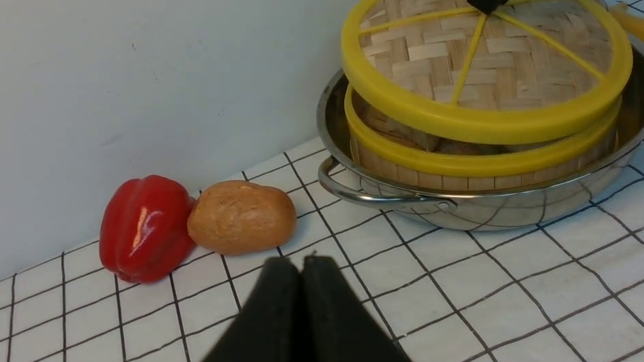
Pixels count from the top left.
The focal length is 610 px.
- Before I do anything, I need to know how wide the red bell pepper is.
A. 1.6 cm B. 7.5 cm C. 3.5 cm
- B.
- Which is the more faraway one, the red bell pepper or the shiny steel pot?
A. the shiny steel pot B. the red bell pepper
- B.
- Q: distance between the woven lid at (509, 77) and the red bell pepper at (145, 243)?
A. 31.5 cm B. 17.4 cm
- A.
